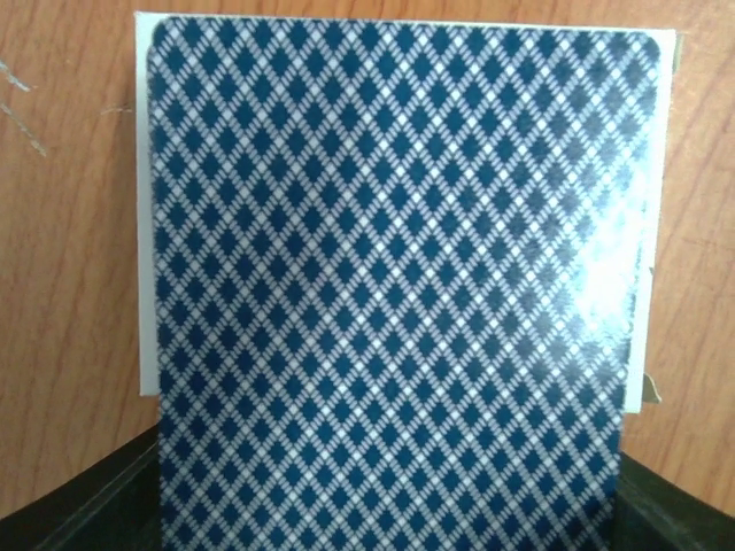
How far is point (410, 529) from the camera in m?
0.07

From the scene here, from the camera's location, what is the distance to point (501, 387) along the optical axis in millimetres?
69

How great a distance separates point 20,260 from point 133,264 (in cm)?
2.5

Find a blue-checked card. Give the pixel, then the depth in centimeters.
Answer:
[396,287], 6.8 centimeters

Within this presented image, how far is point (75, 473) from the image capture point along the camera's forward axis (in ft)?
0.32

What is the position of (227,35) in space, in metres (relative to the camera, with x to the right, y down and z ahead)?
(-0.019, -0.035, 0.063)

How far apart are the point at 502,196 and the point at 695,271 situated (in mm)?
57

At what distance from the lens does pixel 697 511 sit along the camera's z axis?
6.0cm

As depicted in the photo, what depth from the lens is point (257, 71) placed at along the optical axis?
0.06 m

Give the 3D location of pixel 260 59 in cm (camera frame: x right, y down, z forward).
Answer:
(-1.5, -3.1, 6.4)

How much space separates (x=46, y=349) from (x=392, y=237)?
82 millimetres

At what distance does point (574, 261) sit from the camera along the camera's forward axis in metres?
0.07

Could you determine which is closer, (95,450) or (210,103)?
(210,103)

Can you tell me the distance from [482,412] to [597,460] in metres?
0.02

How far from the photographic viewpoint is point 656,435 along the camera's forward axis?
0.10 metres

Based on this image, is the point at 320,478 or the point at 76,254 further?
the point at 76,254

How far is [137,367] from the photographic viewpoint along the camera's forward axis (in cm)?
9.7
